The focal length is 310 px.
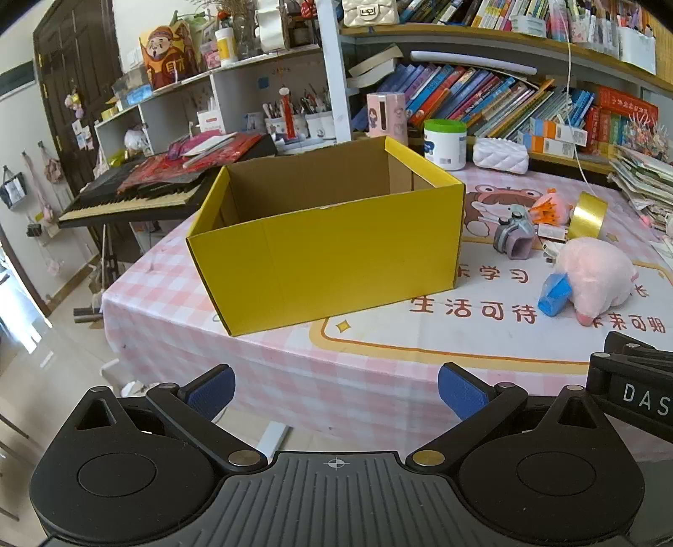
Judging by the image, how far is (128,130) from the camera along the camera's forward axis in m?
1.05

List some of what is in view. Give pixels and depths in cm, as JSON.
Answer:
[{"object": "yellow box", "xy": [336, 256], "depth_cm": 26.3}]

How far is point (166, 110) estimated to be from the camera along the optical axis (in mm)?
968

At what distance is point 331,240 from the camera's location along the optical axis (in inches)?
9.94

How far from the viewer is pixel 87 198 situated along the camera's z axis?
34.58 inches

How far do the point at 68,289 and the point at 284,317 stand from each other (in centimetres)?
257.6

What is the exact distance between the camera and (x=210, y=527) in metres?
0.04

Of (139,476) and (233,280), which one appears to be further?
(233,280)

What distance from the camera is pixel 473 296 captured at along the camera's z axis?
30.5 centimetres

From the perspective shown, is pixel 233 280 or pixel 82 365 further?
pixel 82 365

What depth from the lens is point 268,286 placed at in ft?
0.89

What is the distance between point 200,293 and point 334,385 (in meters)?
0.20

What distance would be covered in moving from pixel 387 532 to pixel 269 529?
19 mm

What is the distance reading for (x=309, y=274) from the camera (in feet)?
0.89

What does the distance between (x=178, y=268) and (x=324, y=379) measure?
0.929ft

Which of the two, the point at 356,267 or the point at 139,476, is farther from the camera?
the point at 356,267

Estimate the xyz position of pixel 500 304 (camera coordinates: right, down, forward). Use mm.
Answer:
(166, 14, 292)

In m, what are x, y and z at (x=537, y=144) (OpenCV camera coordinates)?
(0.467, -0.343, 0.570)
